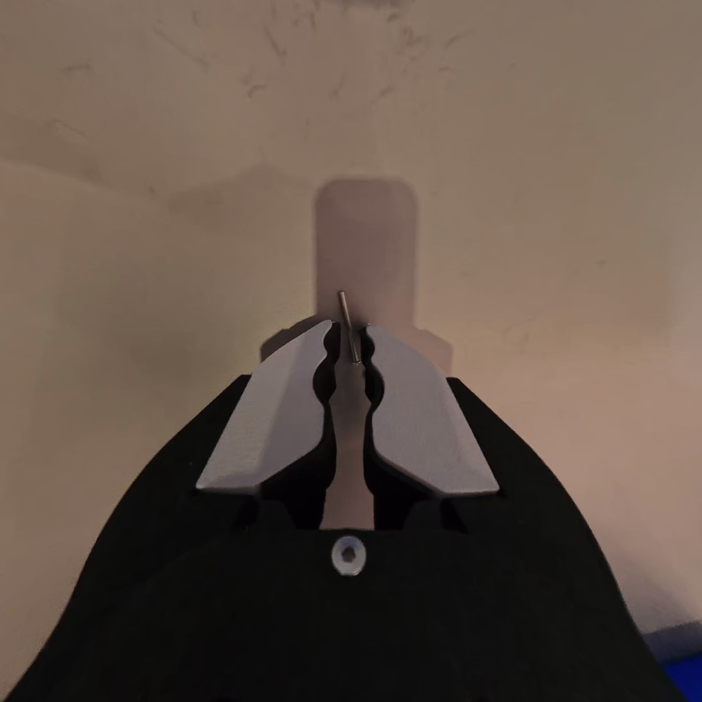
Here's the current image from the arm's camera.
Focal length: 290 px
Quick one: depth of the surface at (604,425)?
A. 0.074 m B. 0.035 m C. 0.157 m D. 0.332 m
C
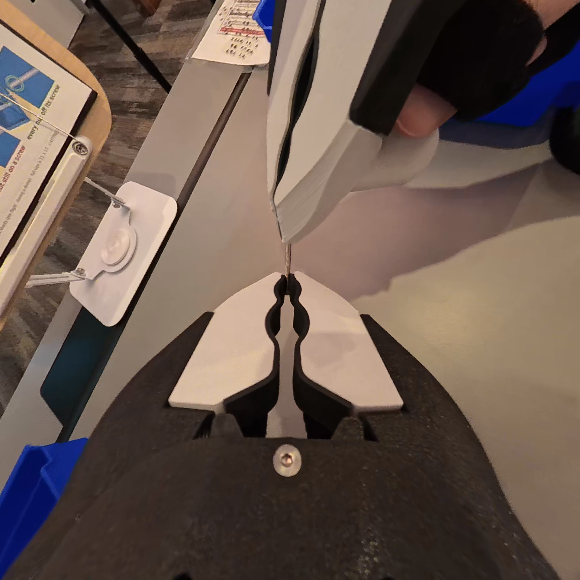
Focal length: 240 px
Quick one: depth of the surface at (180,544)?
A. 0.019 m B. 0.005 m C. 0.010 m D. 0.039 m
D
